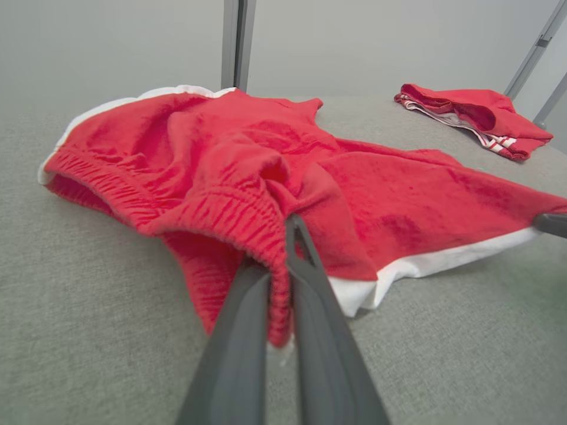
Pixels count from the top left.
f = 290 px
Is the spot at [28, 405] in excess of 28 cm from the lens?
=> No.
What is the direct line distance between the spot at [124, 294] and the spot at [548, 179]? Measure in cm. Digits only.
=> 47.7
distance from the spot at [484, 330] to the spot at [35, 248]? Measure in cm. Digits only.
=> 27.9
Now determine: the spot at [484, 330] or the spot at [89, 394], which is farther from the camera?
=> spot at [484, 330]
